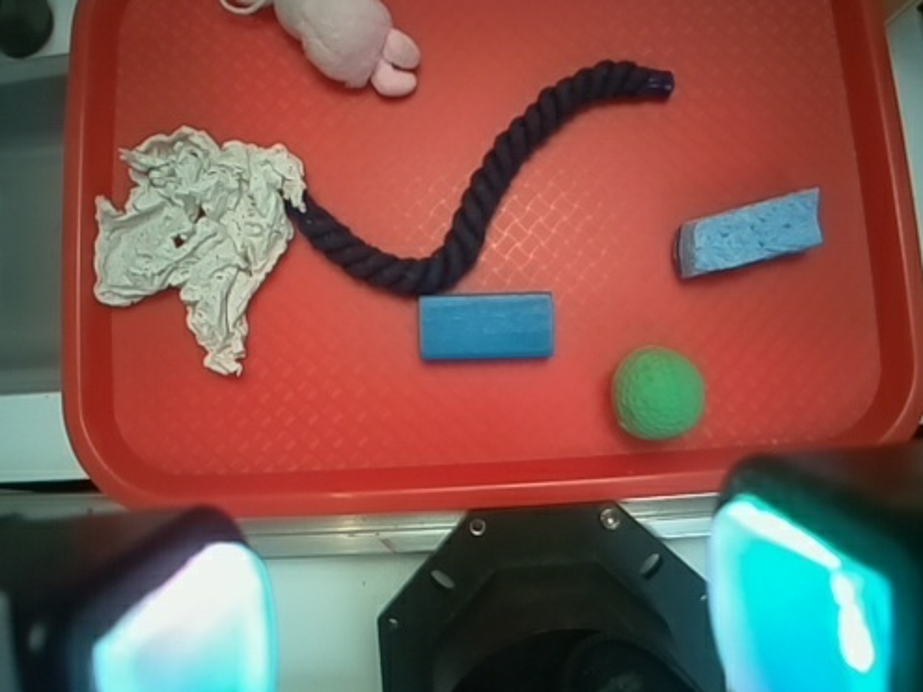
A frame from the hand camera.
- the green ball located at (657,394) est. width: 3.9 centimetres
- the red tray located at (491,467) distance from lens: 28.7 centimetres
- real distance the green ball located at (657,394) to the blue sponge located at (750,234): 8.9 centimetres
